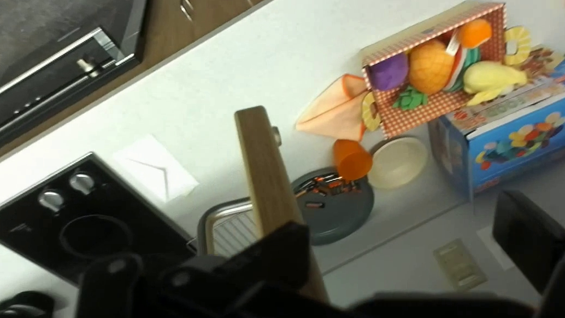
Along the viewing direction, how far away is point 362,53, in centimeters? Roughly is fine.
77
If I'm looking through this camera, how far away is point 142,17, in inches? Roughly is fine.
43
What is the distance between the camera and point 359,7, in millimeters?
721
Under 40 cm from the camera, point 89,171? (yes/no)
no
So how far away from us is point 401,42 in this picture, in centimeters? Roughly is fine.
74
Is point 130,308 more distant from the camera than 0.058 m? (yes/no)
yes
